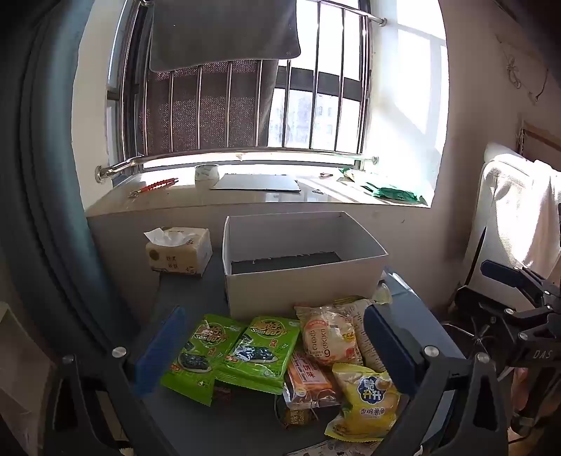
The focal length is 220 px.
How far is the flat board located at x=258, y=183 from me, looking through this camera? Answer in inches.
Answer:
27 in.
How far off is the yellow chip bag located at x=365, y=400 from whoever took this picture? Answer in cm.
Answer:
That's 19 cm.
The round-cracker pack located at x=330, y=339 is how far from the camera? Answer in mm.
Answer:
About 260 mm.
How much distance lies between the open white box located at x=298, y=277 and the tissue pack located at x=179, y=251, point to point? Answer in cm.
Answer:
Close to 26 cm.
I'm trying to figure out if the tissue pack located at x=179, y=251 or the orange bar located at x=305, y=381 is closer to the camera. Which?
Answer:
The orange bar.
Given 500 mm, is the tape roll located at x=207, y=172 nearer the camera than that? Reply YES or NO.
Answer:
NO.
